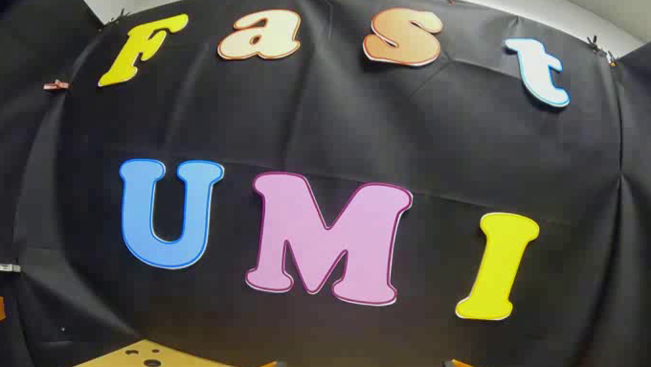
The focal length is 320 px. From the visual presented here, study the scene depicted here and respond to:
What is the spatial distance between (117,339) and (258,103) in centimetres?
89.1

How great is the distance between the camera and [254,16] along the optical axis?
81.6 centimetres

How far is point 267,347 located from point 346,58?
902mm

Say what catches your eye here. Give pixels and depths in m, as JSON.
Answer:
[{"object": "table", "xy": [201, 366], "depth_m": 0.716}]

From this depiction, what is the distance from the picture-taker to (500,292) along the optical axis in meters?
0.667

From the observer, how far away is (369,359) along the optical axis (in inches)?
27.19

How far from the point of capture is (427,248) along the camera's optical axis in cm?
69.3

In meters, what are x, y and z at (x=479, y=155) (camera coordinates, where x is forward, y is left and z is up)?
(0.694, -0.376, 0.091)

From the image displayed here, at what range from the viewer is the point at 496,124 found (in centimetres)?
69.7

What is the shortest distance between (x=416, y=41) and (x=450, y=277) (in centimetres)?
72.8

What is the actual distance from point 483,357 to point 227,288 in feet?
2.514

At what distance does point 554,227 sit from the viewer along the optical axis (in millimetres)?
663

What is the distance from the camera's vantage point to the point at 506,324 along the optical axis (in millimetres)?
659

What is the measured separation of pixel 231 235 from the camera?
0.735 meters

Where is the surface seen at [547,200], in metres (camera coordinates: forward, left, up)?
(0.670, -0.592, -0.027)
